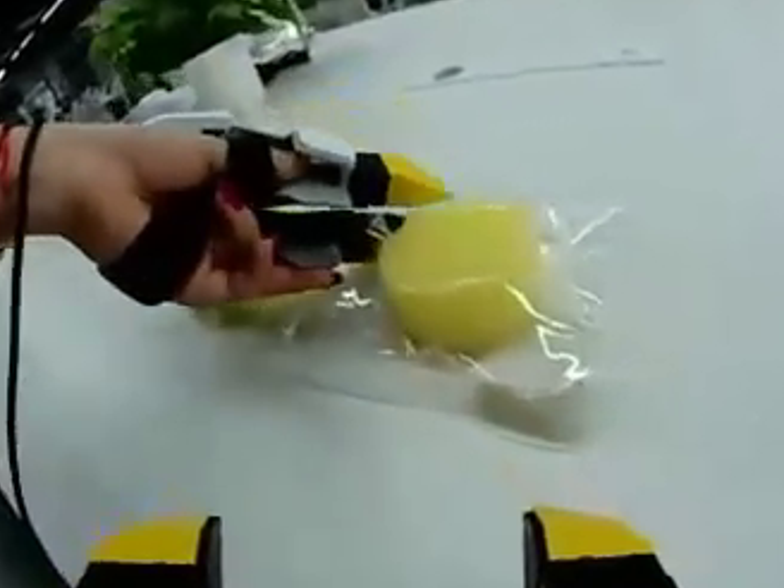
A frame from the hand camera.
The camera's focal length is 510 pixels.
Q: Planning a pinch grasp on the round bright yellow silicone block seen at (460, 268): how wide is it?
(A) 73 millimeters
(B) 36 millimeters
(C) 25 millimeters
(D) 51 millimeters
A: A
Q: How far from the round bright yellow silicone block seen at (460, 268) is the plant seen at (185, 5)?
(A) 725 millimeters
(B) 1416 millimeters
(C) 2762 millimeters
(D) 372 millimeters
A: A
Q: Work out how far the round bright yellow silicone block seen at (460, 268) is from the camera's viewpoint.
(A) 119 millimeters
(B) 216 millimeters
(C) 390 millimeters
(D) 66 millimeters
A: B
